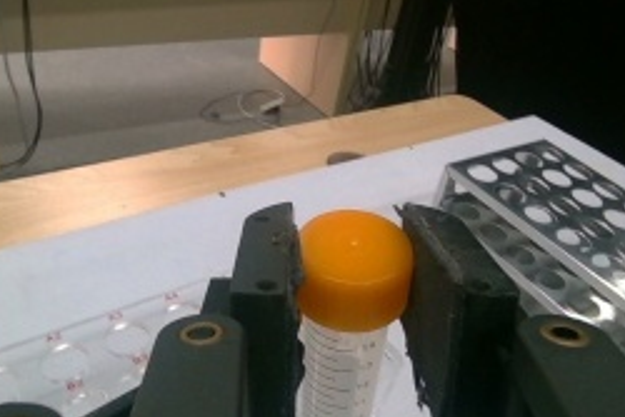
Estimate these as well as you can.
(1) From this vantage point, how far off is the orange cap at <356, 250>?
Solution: 9.6 cm
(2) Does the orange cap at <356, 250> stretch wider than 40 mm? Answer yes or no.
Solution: No
